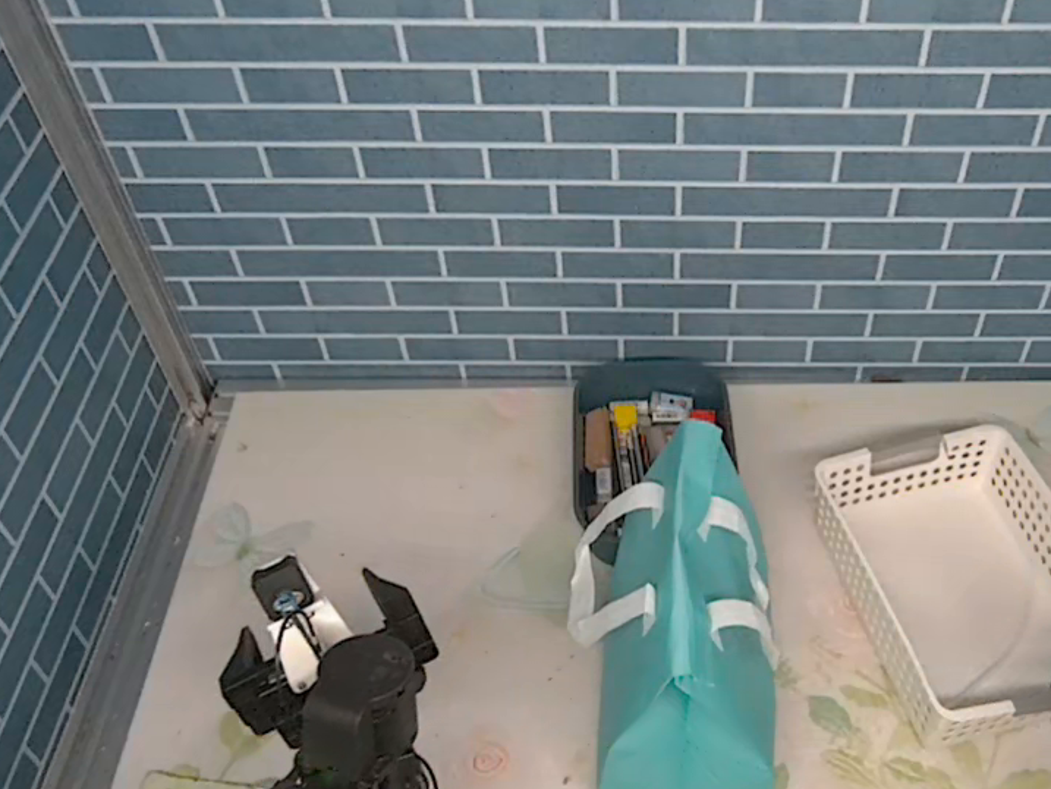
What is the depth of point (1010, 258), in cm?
114.2
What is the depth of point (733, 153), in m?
1.045
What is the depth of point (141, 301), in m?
1.153
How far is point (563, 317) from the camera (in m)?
1.204
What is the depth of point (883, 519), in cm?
111.3
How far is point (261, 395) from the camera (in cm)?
122.3
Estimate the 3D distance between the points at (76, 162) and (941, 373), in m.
0.935
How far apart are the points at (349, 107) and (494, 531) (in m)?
0.426
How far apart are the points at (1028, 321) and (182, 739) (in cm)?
96.0
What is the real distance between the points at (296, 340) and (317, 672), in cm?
68.1
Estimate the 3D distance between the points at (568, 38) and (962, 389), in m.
0.614
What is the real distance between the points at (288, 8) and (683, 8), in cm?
34.1
